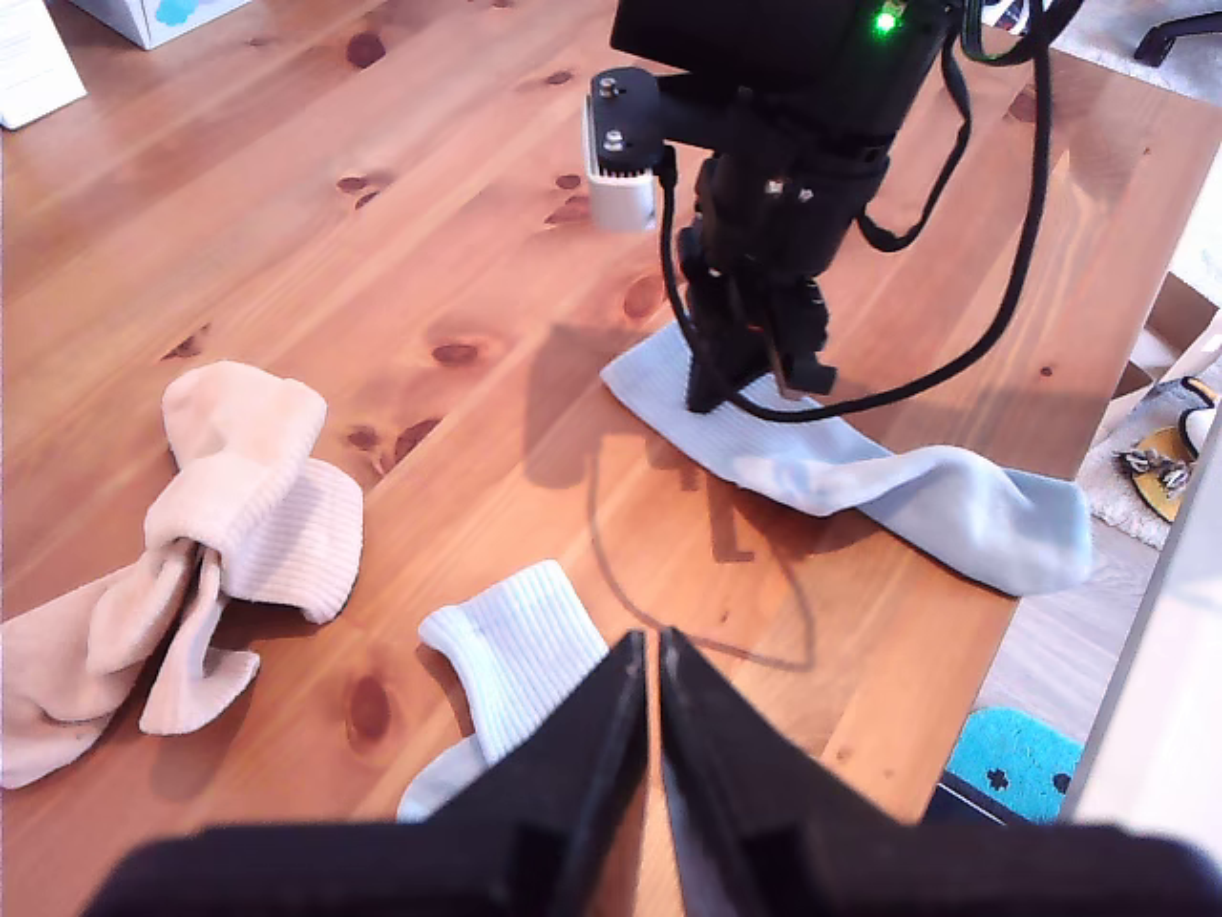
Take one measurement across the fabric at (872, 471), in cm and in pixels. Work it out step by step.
True span ≈ 23.8 cm
Opposite edges: (607, 365), (1091, 559)
Span in pixels = √((1091 − 607)² + (559 − 365)²) = 521 px
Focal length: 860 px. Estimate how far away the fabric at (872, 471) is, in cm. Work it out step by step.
Distance = focal length × true span / span in pixels = 860 × 23.8 / 521 = 39.3 cm
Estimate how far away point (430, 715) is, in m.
0.344
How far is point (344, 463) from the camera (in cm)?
40.8
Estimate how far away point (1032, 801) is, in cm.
101.8
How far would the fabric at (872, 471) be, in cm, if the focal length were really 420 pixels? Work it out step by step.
Distance = focal length × true span / span in pixels = 420 × 23.8 / 521 = 19.2 cm
